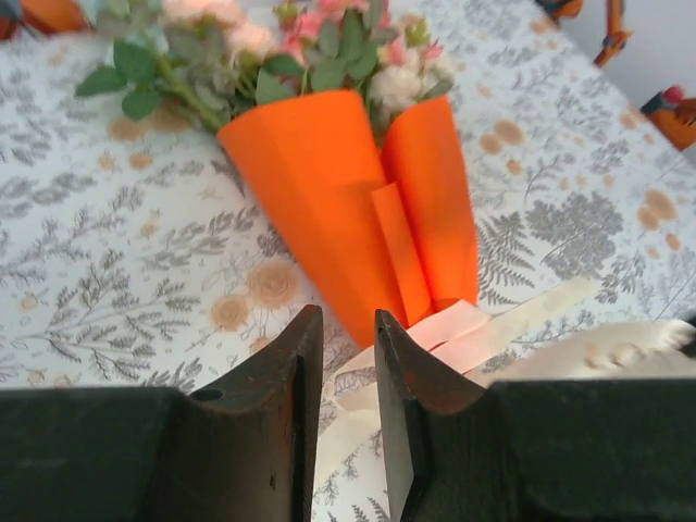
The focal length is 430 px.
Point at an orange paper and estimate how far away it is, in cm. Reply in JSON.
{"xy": [351, 214], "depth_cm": 30.7}
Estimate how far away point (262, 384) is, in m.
0.081
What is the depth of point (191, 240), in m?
0.355
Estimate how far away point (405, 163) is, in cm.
32.5
